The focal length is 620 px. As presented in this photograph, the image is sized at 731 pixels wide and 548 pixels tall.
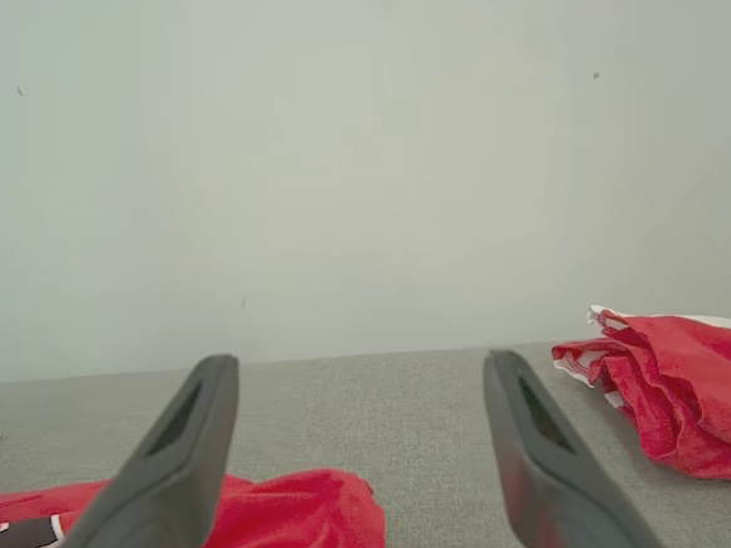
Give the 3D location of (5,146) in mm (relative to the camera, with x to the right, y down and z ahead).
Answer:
(-369, -130, 641)

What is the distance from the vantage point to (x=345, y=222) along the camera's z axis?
2.113 ft

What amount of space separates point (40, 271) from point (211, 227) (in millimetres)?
200

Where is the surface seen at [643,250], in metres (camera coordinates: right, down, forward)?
(0.287, -0.024, 0.634)

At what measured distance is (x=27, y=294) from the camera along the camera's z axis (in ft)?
2.259

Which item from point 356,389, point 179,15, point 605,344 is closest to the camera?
point 605,344

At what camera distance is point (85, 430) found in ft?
1.373

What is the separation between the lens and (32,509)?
0.991ft

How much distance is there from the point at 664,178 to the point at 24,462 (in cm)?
60.1

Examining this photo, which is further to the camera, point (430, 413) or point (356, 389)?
point (356, 389)

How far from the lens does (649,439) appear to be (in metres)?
0.311

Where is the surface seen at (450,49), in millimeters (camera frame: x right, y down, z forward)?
(80, -211, 590)

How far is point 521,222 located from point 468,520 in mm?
394

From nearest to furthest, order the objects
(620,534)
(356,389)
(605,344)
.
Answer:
(620,534) < (605,344) < (356,389)

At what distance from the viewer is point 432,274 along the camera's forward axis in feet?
2.148

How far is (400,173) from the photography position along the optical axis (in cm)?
62.6

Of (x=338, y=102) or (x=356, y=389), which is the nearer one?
(x=356, y=389)

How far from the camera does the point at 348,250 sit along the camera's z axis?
65.2cm

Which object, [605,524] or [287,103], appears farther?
[287,103]

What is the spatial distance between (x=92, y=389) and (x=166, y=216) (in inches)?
8.90

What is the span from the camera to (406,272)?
2.154 ft

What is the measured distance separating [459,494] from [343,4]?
458 millimetres

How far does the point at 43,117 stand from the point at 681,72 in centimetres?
62.5
